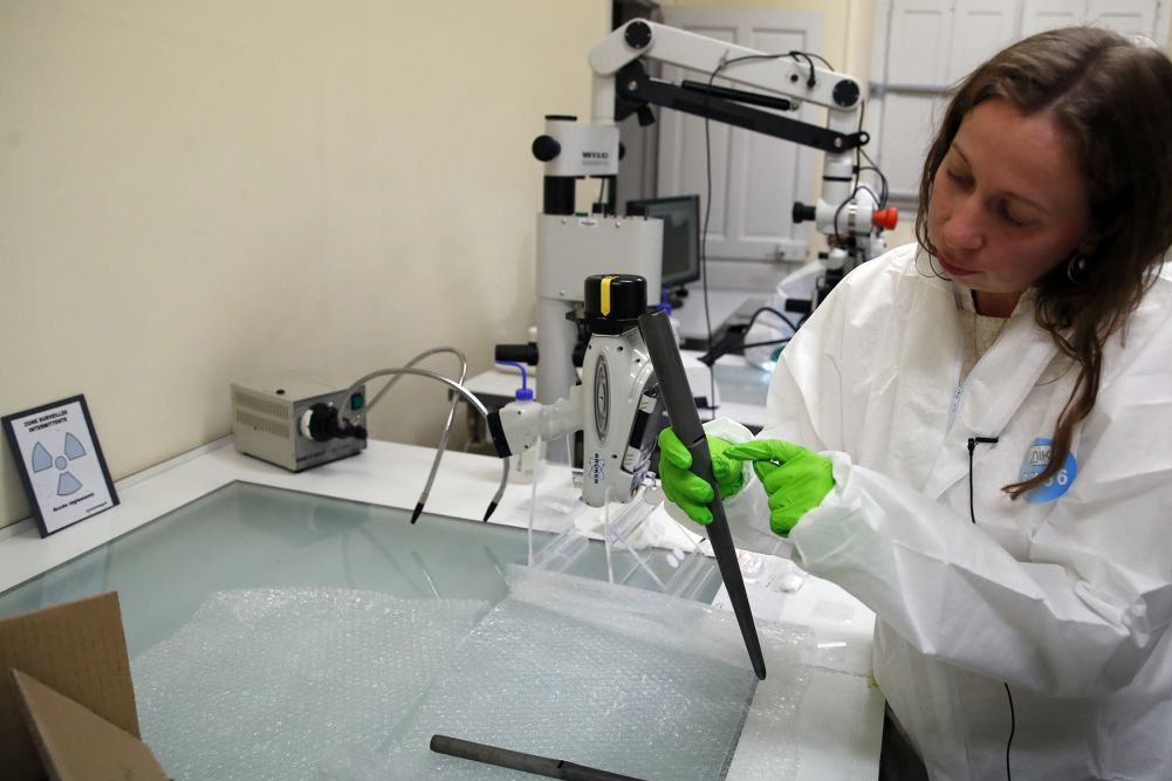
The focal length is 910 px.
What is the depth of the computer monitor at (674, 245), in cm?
313.9
